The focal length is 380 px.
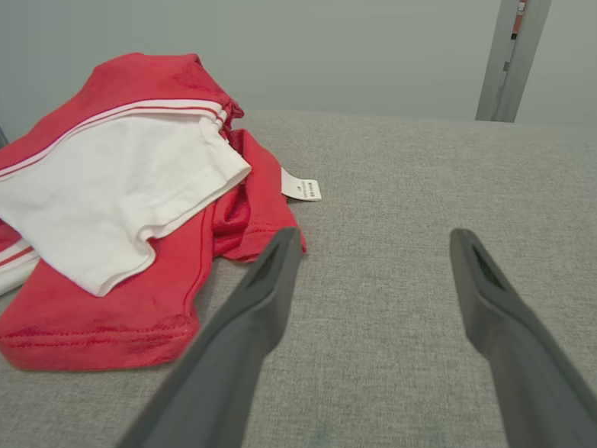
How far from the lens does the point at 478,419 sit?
150 mm

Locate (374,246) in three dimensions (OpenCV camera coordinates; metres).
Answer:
(0.048, 0.014, 0.230)

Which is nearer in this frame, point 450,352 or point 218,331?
point 218,331

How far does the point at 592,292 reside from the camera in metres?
0.19

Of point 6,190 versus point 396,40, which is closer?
point 6,190

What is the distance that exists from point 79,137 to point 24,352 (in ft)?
0.42

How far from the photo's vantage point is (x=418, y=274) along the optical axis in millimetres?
209

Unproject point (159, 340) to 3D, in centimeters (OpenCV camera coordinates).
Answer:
(-6.2, 5.3, 18.2)

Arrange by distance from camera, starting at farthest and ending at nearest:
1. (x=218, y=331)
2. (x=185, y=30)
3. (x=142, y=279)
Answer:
(x=185, y=30) → (x=142, y=279) → (x=218, y=331)

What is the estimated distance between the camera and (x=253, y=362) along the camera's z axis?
3.01 inches

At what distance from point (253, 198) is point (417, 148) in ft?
0.57

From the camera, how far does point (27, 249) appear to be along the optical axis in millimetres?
249

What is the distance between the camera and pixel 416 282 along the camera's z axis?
0.20m

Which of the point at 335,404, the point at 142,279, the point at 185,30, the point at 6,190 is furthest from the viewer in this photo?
the point at 185,30

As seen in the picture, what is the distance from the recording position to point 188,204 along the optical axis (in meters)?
0.24

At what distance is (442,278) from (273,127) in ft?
0.80

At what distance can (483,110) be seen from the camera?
2.131ft

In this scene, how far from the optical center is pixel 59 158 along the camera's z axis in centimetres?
24.6

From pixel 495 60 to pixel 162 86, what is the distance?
0.58 metres

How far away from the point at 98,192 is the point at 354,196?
16.0 centimetres

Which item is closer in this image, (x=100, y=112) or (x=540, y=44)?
(x=100, y=112)

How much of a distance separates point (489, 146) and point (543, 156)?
0.160ft

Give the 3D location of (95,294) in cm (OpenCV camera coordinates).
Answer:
(-9.9, 3.5, 20.1)
